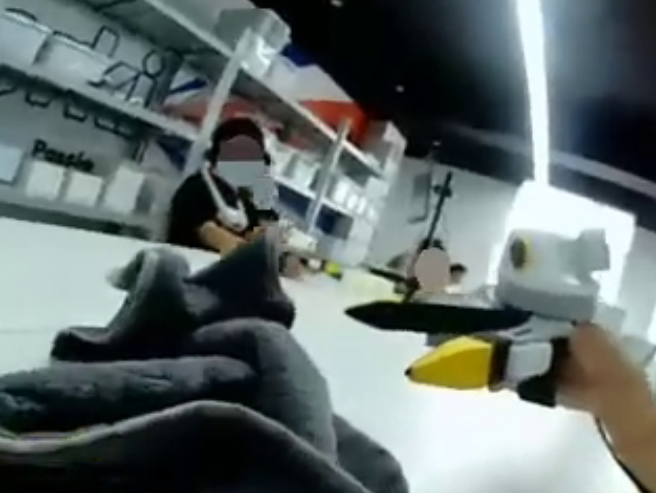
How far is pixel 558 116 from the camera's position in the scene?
404.7 centimetres

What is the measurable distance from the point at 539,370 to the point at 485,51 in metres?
3.689

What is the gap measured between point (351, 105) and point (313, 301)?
425.1 centimetres

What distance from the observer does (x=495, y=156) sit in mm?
5674

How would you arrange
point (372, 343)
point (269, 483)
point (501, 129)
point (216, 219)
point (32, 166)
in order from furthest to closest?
point (501, 129)
point (32, 166)
point (216, 219)
point (372, 343)
point (269, 483)

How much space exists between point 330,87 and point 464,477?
15.215ft

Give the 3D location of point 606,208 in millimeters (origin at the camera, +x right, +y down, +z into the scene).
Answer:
(3988, -677, 5534)

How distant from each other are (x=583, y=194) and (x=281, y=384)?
6.529 metres

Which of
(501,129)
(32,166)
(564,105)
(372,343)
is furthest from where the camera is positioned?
(501,129)

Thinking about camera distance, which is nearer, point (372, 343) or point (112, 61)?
point (372, 343)

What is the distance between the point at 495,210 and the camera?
604.4 cm

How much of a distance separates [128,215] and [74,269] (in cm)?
198.8

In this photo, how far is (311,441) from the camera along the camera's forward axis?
0.202 meters

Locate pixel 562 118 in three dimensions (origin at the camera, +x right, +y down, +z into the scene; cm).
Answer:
(238.0, -141.8, 405.2)

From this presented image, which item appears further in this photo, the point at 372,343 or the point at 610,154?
the point at 610,154

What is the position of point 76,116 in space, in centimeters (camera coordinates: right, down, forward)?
(-153.1, -83.1, 231.5)

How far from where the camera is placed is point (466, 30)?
3.105 m

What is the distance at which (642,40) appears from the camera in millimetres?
2290

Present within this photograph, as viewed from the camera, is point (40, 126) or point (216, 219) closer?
point (216, 219)

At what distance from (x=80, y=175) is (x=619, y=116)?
14.194 ft

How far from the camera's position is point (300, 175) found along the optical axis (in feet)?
11.802

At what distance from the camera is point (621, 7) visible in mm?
2106

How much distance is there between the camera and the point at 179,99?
2.884m
